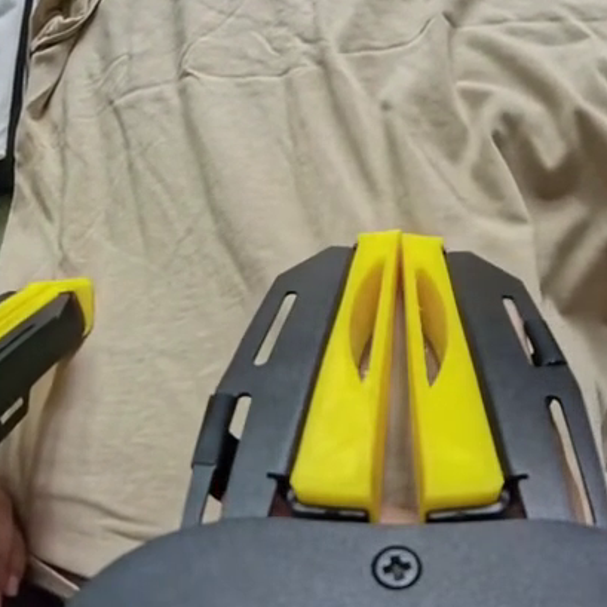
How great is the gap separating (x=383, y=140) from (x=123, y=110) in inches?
8.67

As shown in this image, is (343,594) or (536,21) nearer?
(343,594)

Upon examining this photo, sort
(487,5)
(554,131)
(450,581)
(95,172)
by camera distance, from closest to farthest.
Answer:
(450,581) → (554,131) → (487,5) → (95,172)

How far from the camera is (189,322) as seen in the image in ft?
0.881

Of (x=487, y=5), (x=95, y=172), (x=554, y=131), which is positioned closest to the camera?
(x=554, y=131)

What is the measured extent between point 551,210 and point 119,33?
1.310 ft

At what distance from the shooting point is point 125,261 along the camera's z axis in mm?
296

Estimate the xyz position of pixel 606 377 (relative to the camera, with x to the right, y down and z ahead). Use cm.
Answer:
(18.1, 5.1, 20.8)

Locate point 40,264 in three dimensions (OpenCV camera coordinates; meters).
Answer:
(-0.223, -0.025, 0.324)

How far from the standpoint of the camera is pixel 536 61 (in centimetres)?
20.9

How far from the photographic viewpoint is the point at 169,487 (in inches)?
10.01

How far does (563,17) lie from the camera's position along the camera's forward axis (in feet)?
0.703

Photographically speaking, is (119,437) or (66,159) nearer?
(119,437)

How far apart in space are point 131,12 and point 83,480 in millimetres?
393

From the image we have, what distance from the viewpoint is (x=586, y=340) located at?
209mm

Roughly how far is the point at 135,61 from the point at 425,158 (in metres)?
0.268

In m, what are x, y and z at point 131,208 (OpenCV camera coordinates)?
(-0.132, -0.067, 0.302)

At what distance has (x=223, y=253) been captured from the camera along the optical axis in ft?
0.876

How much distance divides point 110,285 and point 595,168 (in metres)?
0.334

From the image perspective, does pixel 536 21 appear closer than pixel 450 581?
No

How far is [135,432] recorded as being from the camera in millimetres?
266

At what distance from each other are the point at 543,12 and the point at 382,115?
0.154 meters

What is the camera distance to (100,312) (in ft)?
0.961
